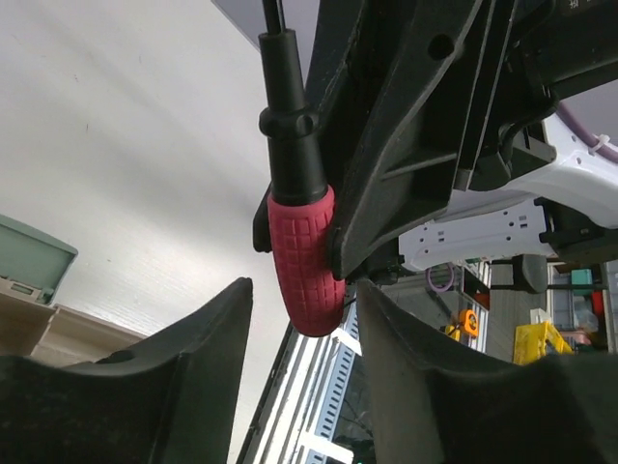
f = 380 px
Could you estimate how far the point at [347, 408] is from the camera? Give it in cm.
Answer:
62.9 cm.
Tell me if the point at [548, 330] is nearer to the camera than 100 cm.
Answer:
No.
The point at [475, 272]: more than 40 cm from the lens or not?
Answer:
Yes.
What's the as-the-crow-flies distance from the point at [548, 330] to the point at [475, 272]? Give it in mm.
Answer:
2662 mm.
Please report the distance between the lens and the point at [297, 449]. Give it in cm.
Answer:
54.5 cm.
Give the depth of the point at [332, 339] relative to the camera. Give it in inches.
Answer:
25.1 in.
